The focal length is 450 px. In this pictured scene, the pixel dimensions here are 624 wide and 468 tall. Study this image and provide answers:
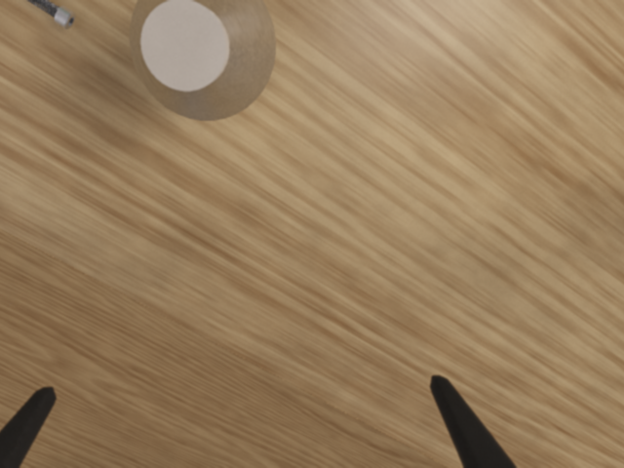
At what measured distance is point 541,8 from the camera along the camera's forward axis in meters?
0.314

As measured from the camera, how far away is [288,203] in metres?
0.351

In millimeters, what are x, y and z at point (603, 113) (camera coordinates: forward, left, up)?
(346, -211, 88)

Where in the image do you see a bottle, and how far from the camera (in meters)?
(201, 54), 0.157 meters

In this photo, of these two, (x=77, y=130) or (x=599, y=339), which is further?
(x=599, y=339)

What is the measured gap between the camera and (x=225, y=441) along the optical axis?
1344 mm

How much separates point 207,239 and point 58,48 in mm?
170

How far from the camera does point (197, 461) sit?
1368 millimetres

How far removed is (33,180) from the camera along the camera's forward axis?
1.070 feet

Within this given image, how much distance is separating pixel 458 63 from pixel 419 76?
1.09 inches

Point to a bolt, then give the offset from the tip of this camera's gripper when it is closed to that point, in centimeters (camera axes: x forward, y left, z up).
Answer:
(57,12), offset (15.6, 14.5, 18.3)

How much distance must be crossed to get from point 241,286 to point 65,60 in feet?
0.697

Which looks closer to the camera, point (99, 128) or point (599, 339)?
point (99, 128)

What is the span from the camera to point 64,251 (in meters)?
0.350

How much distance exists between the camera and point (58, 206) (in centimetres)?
33.5

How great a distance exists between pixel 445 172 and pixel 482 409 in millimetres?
246

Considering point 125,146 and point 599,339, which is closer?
point 125,146

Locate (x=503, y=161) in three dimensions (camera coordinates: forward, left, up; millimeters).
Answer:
(354, -144, 55)

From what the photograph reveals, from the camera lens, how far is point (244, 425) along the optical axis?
1.326 m
